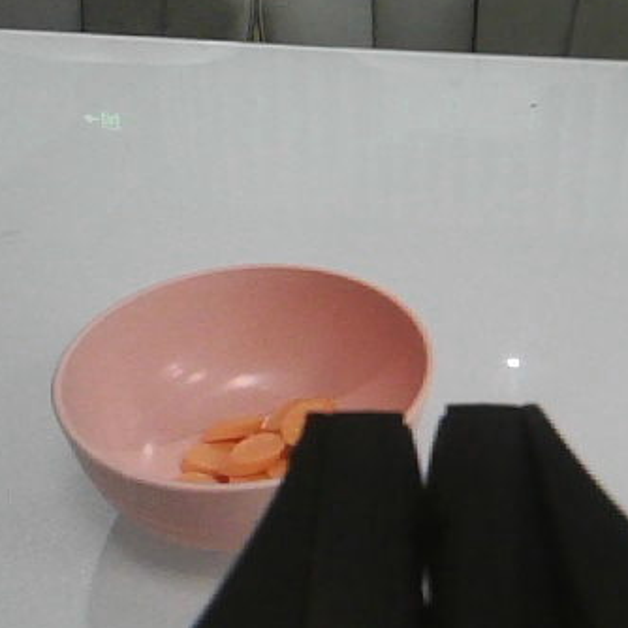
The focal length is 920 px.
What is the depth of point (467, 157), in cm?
63.2
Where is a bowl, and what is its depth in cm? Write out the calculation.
Location: (209, 346)
Edge pixels: (95, 485), (371, 286)
Size in the image = √((371 - 95)² + (485 - 286)²) = 340 px
Physical size ≈ 13.2 cm
Depth = focal length × physical size / size in the image = 920 × 13.2 / 340 = 35.7 cm
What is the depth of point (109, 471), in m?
0.288
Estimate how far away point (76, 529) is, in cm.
33.4
